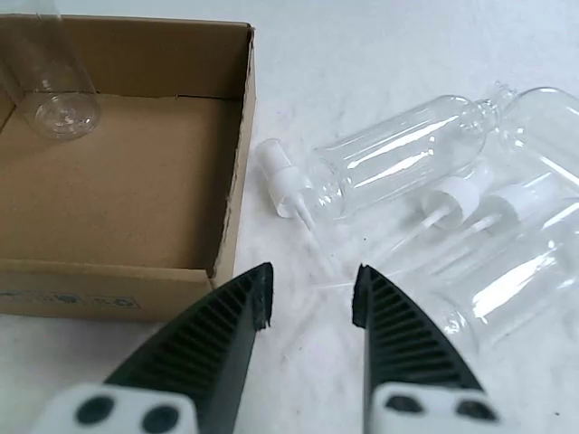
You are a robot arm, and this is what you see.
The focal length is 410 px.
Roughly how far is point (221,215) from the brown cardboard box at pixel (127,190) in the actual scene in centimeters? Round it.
About 6 centimetres, straight-line.
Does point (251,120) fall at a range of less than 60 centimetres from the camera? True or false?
true
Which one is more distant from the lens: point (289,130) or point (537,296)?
I'd go with point (289,130).
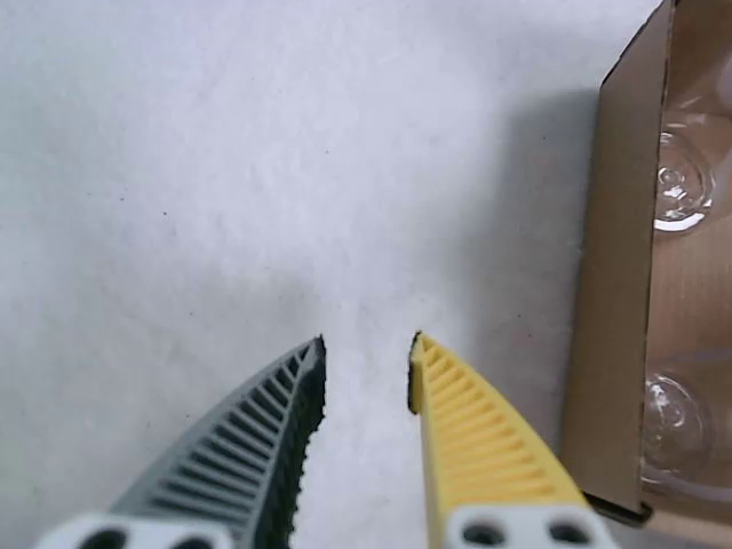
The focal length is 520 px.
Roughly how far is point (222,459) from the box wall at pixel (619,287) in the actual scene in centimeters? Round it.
About 11 centimetres, straight-line.
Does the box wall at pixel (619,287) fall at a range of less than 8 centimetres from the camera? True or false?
false
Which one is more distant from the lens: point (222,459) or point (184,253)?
I'd go with point (184,253).
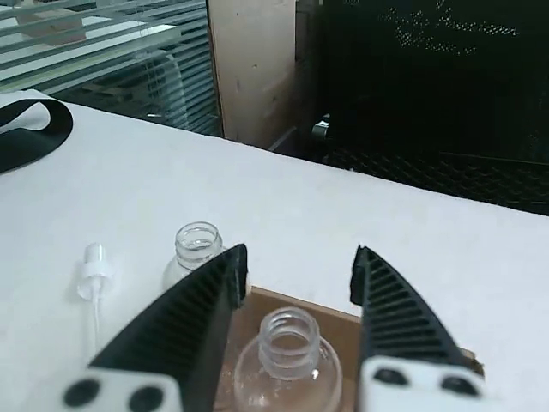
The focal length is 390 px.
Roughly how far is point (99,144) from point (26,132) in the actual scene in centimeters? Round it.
About 9 centimetres, straight-line.
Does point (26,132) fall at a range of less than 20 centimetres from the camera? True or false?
false
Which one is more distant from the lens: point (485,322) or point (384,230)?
I'd go with point (384,230).
